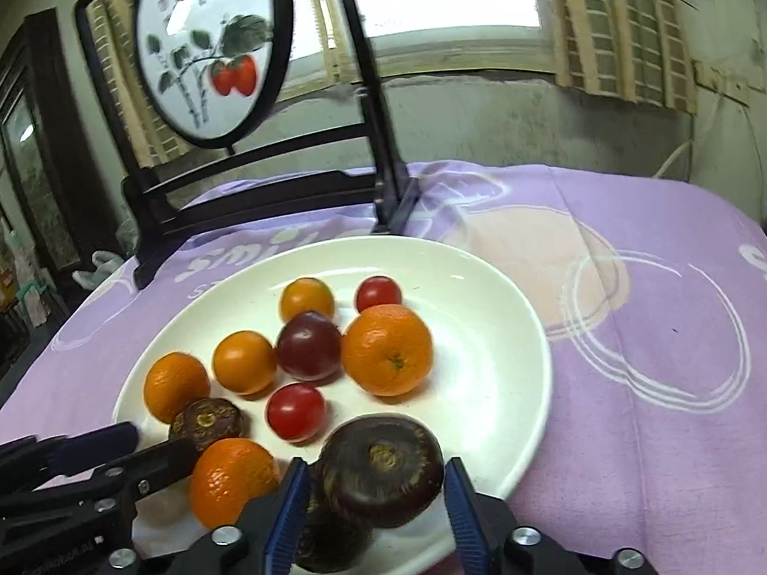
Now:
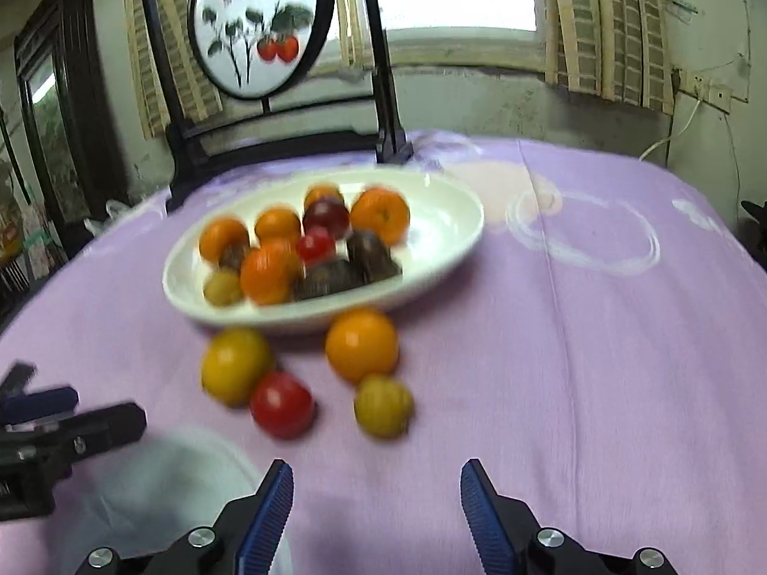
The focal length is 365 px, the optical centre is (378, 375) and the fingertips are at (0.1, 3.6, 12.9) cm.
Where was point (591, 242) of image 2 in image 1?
[674, 348]
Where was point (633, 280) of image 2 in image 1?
[726, 413]
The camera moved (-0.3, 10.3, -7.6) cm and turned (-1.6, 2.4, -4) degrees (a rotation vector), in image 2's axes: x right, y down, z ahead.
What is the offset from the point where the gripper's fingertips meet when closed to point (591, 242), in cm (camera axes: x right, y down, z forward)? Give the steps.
Same point in image 1: (674, 348)
Lens distortion: too large to triangulate
Depth ~ 24.8 cm
Right of the camera ~ 17.5 cm
Down from the camera ~ -10.9 cm
From the fingertips = (right, down, depth) - fingertips = (17.5, -10.9, 24.8) - (0.1, 3.6, 12.9) = (17.4, -14.5, 11.9) cm
Between the fingers? no
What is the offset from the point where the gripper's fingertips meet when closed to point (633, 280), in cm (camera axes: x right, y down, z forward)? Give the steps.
Same point in image 1: (726, 413)
Lens distortion: too large to triangulate
Depth ~ 21.3 cm
Right of the camera ~ 18.8 cm
Down from the camera ~ -7.0 cm
From the fingertips = (right, down, depth) - fingertips = (18.8, -7.0, 21.3) - (0.1, 3.6, 12.9) = (18.7, -10.6, 8.4) cm
Between the fingers? no
